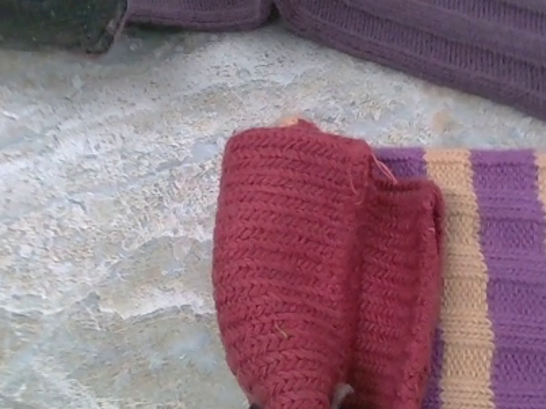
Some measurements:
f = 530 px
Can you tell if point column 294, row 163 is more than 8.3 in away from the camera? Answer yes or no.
No.

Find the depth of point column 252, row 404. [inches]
3.4

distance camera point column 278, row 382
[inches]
3.2

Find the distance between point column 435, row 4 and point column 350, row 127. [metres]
0.038

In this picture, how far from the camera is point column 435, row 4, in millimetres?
135

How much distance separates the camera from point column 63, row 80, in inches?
6.8

